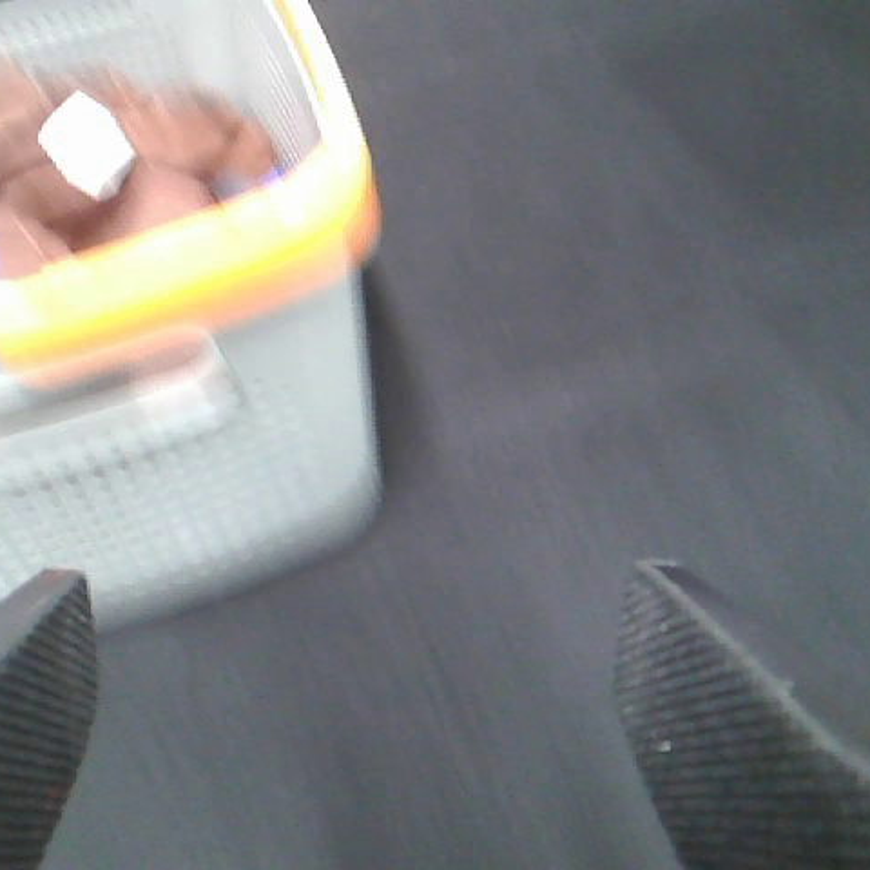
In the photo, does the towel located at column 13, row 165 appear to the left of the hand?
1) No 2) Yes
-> 2) Yes
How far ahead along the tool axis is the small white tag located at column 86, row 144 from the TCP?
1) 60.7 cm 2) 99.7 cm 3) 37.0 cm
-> 3) 37.0 cm
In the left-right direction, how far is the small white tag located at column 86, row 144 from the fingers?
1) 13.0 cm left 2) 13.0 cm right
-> 1) 13.0 cm left
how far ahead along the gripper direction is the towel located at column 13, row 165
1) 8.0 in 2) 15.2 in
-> 2) 15.2 in
